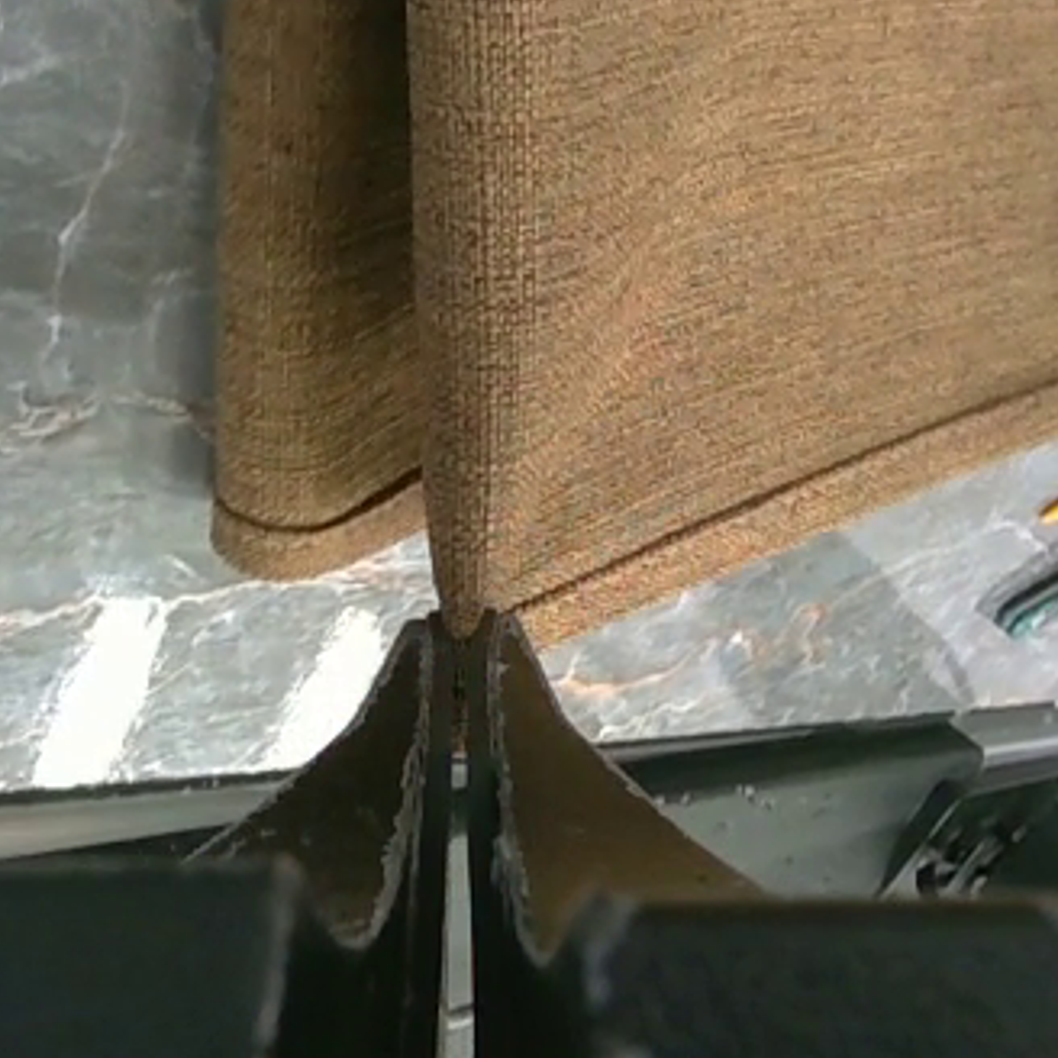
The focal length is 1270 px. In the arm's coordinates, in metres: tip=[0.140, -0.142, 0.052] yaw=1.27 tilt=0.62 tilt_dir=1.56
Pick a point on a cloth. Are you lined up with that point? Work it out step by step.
Cloth: at (878, 95)
Where the gripper would land, going straight down: (349, 522)
Offset right in the image: about 0.092 m
Offset up in the image: about 0.035 m
Image right, in the arm's axes = (cos(yaw), sin(yaw)) = (cos(1.27), sin(1.27)) = (0.296, 0.955)
Image up, in the arm's axes = (-sin(yaw), cos(yaw)) = (-0.955, 0.296)
Move = offset right * image right + offset up * image up = 0.092 * (0.296, 0.955) + 0.035 * (-0.955, 0.296) = (-0.006, 0.098) m
Target = tip + move = (0.140, -0.142) + (-0.006, 0.098) = (0.134, -0.044) m
Length of the move = sqrt((-0.006)^2 + 0.098^2) = 0.098 m
Lined up (within 0.02 m)? 0.098 >= 0.02, so no
